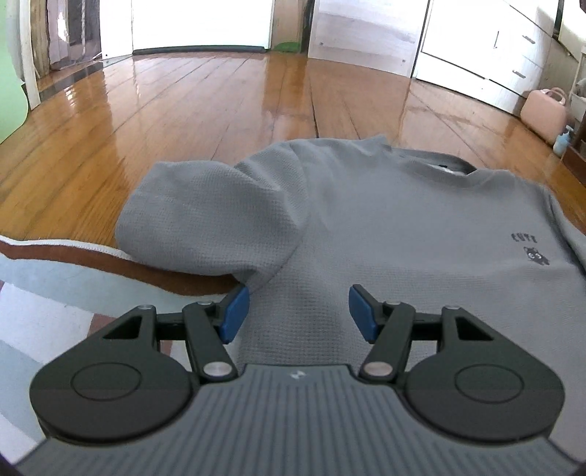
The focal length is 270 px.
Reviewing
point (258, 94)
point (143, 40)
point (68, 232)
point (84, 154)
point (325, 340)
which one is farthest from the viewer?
point (143, 40)

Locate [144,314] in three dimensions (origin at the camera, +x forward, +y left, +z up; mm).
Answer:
(83, 56, -30)

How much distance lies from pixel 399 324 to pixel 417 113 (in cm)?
59.9

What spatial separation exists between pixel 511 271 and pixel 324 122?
349mm

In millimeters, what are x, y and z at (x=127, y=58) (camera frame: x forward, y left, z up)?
(887, 822, 815)

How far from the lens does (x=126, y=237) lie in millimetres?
166

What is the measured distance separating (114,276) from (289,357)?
14.5 cm

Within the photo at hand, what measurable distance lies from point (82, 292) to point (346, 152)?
1.026ft

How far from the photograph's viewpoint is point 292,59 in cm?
81.3

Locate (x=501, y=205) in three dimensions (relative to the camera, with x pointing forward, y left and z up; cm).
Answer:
(31.2, -29.0, 3.6)

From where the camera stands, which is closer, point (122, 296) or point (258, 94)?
point (122, 296)

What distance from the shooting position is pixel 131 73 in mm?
660

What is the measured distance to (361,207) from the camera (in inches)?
10.34

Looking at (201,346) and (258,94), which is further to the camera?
(258,94)

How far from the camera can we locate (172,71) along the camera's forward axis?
0.629 metres

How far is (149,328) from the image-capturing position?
75mm

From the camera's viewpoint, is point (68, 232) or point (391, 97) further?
point (391, 97)

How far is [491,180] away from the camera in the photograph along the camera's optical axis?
33.5 centimetres

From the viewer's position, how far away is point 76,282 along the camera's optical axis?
158 millimetres

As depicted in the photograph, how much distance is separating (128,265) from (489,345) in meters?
0.227

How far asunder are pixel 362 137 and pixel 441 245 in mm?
223

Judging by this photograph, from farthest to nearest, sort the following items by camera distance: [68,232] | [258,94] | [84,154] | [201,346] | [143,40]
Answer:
[143,40]
[258,94]
[84,154]
[68,232]
[201,346]

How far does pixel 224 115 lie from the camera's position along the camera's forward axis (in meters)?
0.402
